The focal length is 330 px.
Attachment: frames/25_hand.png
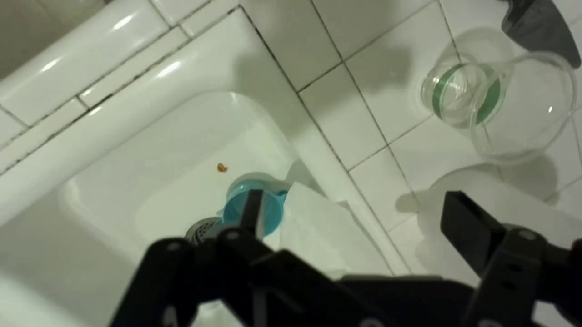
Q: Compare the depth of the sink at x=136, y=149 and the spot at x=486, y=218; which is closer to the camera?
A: the spot at x=486, y=218
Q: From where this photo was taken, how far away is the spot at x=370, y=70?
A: around 34.9 centimeters
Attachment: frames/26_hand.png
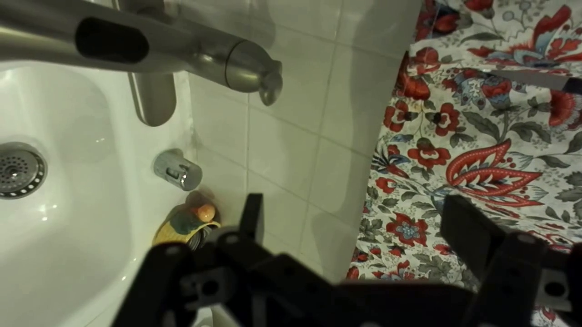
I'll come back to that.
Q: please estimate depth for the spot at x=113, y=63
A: around 17.7 centimeters
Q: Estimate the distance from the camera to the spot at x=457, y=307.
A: around 8.5 centimeters
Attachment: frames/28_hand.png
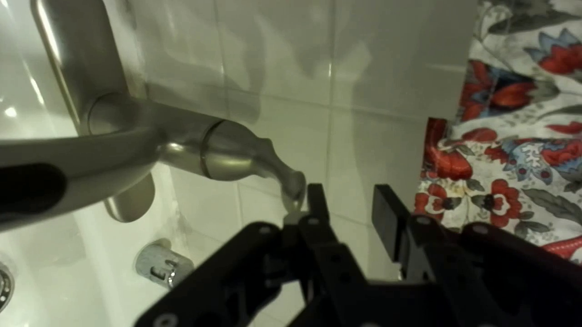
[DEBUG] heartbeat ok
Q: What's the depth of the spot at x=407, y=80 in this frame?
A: around 23.9 centimeters
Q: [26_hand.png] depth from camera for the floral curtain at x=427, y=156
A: around 25.2 centimeters
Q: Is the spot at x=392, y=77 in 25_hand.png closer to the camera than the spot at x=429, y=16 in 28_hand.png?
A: nope
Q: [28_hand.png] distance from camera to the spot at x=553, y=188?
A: around 16.9 centimeters
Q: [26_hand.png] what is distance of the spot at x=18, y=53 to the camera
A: around 14.8 centimeters
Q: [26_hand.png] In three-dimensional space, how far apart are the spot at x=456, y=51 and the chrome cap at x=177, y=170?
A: around 39.9 centimeters
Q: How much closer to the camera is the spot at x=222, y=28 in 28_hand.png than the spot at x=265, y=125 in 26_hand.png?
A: 14.8 centimeters
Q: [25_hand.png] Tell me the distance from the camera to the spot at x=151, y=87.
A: around 30.6 centimeters
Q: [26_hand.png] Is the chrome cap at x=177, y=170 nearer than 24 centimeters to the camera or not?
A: nope
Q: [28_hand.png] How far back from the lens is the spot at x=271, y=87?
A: around 30.1 centimeters
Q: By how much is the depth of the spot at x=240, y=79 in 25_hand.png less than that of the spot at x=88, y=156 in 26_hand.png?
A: 18.0 centimeters
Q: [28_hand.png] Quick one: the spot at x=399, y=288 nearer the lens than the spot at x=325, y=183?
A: yep
